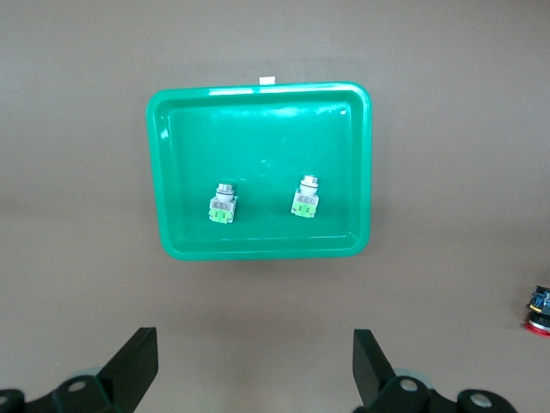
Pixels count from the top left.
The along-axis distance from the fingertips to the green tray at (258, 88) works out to 336 millimetres.
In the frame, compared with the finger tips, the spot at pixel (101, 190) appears higher.
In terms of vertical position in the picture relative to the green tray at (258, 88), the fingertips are further down.
